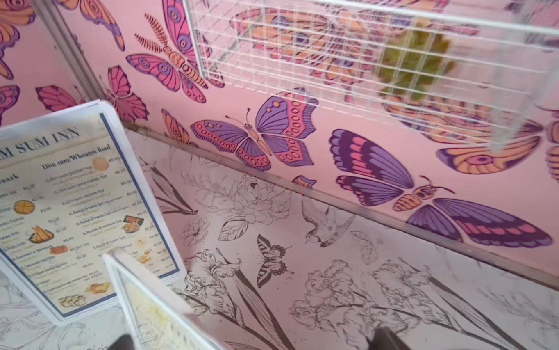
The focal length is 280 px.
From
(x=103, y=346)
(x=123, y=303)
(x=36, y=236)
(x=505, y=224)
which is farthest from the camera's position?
(x=505, y=224)

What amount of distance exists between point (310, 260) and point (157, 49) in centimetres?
48.0

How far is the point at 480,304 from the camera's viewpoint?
470 mm

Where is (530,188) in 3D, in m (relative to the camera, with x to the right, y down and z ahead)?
(0.361, 0.020, 0.437)

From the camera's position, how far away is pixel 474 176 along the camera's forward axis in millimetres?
459

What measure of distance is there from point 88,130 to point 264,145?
0.344 m

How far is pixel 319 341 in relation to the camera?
1.409ft

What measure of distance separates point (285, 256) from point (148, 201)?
0.261 m

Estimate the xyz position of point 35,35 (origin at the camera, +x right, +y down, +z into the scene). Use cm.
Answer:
(-53.0, -28.2, 57.0)

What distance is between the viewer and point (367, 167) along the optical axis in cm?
53.1

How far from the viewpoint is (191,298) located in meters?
0.464

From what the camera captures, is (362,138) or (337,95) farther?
(362,138)

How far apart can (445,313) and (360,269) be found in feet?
0.453

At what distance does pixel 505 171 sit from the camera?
435mm

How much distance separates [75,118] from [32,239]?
0.598ft

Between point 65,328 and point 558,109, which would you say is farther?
point 65,328

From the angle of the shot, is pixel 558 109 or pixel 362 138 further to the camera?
pixel 362 138

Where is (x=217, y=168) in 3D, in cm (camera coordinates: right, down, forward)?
(-14.9, -1.3, 64.4)

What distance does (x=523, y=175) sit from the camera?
42.8 cm

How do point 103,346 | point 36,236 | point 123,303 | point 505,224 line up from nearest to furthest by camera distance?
point 123,303 < point 36,236 < point 103,346 < point 505,224

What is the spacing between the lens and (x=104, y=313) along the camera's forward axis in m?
0.445

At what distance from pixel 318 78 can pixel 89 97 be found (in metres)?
0.624

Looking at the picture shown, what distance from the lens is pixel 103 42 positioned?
585mm
